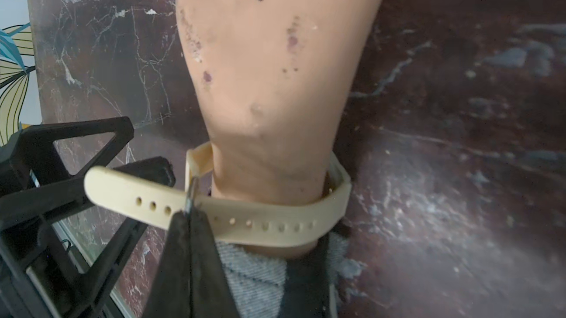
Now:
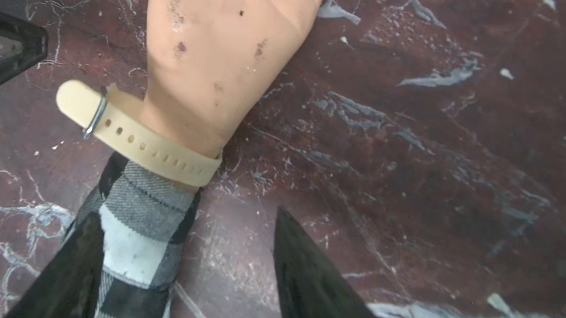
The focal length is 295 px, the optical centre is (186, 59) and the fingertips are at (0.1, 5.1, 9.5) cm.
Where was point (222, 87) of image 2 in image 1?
[260, 110]
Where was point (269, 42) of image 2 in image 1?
[304, 18]
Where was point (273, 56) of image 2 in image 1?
[320, 35]
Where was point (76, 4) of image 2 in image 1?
[164, 55]
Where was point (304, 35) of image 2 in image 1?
out of view
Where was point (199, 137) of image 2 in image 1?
[262, 182]
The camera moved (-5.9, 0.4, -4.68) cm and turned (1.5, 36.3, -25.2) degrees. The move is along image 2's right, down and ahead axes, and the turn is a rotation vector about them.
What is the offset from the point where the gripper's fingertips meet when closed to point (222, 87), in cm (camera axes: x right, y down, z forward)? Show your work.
Match in image 1: (260, 110)
Lens distortion: small
With the camera's turn undone = (260, 110) rotated by (-1.5, -36.3, 25.2) degrees = (37, 107)
Shift in x = 37 - 222 = -185 px
Pixels from centre = 37 - 186 = -149 px
Depth = (focal length · move right - pixels from centre · move ahead) / shift = (295 · (-5.9) - (-149) · (-4.68)) / (-185) = (-1740.5 - 697.32) / (-185) = -2437.82 / (-185) = 13.2 cm
Right of the camera = (x - centre x) · depth / focal length = (222 - 186) · 13.2 / 295 = 1.6 cm
Down from the camera = (y - centre y) · depth / focal length = (87 - 59) · 13.2 / 295 = 1.3 cm
Offset = (right, down, depth) - fingertips = (1.6, 1.3, 13.2) - (0.1, 5.1, 9.5) = (1.5, -3.8, 3.7) cm
If I closed now, would that point be between the fingertips? no
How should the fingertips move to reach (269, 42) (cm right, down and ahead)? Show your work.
Match in image 1: (304, 18)
Lens distortion: small
With the camera's turn undone = (304, 18) rotated by (-1.5, -36.3, 25.2) degrees = (120, 39)
Shift in x = 120 - 269 = -149 px
Pixels from centre = 120 - 186 = -66 px
Depth = (focal length · move right - pixels from centre · move ahead) / shift = (295 · (-5.9) - (-66) · (-4.68)) / (-149) = (-1740.5 - 308.88) / (-149) = -2049.38 / (-149) = 13.8 cm
Right of the camera = (x - centre x) · depth / focal length = (269 - 186) · 13.8 / 295 = 3.9 cm
Down from the camera = (y - centre y) · depth / focal length = (42 - 59) · 13.8 / 295 = -0.8 cm
Offset = (right, down, depth) - fingertips = (3.9, -0.8, 13.8) - (0.1, 5.1, 9.5) = (3.8, -5.9, 4.3) cm
If I closed now, would that point be between the fingertips? no
